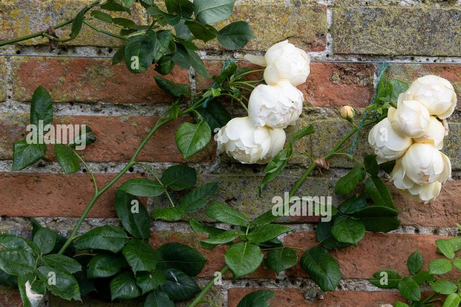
How long does the white rose flower located at (249, 141) measure from end to end (centimetres)? Just the number. 8.5
Compute the depth of the white rose flower located at (249, 141) in camera coordinates. In centimetres, please. Just the number. 102.1
